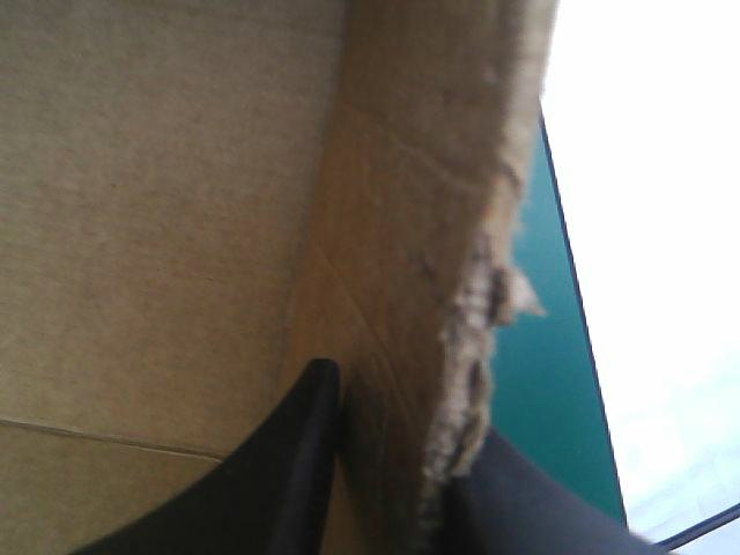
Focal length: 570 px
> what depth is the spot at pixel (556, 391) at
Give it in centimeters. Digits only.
25.7
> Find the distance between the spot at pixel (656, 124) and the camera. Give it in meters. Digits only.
0.253
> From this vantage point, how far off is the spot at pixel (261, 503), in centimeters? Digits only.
6.9
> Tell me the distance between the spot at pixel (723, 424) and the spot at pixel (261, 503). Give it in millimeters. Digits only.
285
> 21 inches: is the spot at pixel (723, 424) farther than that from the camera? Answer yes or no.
No
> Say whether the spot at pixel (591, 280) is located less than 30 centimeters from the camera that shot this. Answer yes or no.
Yes
